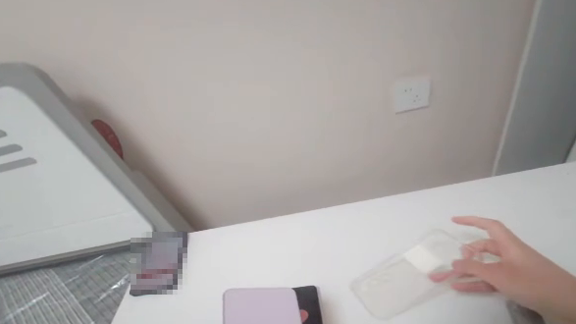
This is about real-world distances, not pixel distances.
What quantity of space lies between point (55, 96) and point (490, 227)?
0.785 meters

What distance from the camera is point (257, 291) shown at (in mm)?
261

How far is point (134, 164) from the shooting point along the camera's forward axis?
85.2 cm

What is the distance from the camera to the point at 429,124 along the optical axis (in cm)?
93.0

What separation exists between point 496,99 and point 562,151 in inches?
9.11

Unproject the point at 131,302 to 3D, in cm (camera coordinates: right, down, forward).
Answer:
(-24.1, 28.0, 41.9)

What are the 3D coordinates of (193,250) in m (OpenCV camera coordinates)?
(-0.168, 0.207, 0.517)

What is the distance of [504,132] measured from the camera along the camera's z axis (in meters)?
0.917

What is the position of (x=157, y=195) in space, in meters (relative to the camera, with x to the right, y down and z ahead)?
(-0.360, 0.125, 0.844)

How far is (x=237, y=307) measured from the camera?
243 mm

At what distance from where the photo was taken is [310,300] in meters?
0.351

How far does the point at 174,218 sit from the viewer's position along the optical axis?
2.853 feet

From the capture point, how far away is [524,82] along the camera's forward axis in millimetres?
825

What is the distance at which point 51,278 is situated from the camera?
0.799 meters
